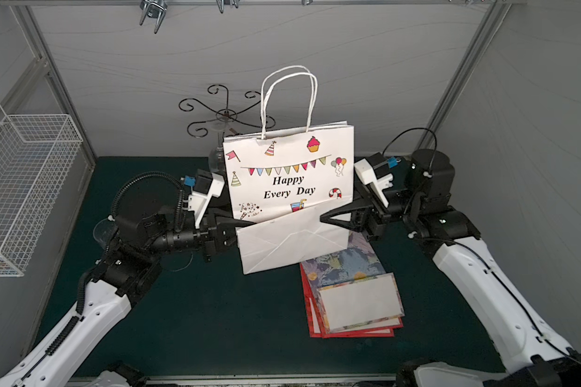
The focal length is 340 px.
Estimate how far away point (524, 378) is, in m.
0.396
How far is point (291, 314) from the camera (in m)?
0.876
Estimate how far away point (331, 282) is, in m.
0.899
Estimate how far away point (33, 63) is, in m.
0.925
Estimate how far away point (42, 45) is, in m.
0.917
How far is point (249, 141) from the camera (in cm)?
53.3
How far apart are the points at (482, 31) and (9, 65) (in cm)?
121.1
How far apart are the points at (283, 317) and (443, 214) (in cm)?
47.9
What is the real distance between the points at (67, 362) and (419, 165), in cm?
58.2
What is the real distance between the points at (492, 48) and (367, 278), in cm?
70.2
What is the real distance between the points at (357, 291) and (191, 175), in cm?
56.1
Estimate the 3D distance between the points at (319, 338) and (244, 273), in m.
0.326
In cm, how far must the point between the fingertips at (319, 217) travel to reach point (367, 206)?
8.3
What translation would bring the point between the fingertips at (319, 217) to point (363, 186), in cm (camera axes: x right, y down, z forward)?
8.0, -5.5, 0.7
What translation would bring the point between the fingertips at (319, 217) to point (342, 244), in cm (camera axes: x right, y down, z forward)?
5.8, 5.7, 5.9
